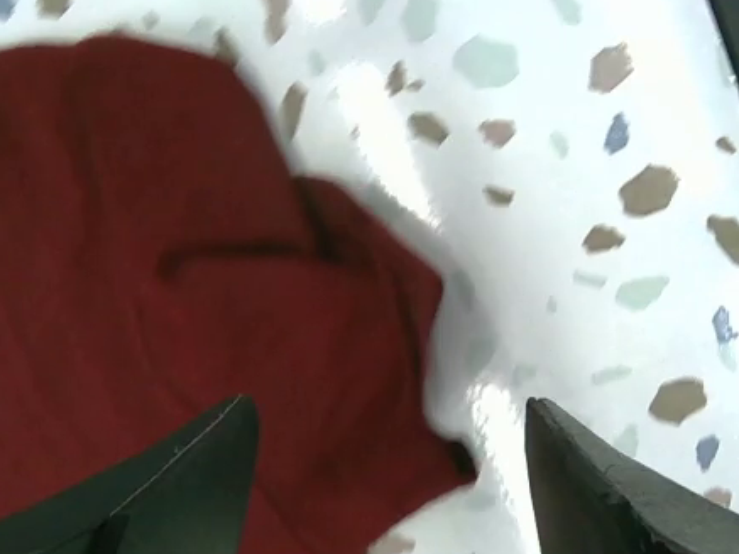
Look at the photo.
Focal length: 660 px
How much distance separates the camera from the surface at 707,130, in centimetres?
19.7 centimetres
Find the distance between the surface at 690,142 and the camera. Give it in centimetres.
19.9 centimetres
Need depth of the surface at 545,144 from the camera. Give it in centimetres.
21.1 centimetres
closer to camera: the surface at 506,532 or the surface at 195,426?
the surface at 195,426
How far off is the surface at 438,164 from whoever took this picture, in centimetres?
22.1 centimetres
Camera distance of the surface at 711,455, in centimetres?
21.1 centimetres
